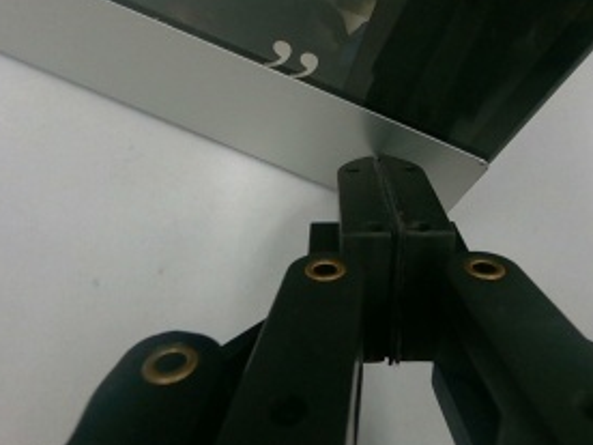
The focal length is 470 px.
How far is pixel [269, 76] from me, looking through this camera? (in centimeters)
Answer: That's 9 cm.
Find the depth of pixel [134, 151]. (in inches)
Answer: 5 in or so.
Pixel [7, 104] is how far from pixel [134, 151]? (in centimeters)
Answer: My estimate is 3 cm.
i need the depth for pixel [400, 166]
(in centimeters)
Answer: It's roughly 9 cm from the lens.
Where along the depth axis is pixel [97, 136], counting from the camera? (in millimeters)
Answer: It's 116 mm away.
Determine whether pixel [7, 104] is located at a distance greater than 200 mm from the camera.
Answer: no
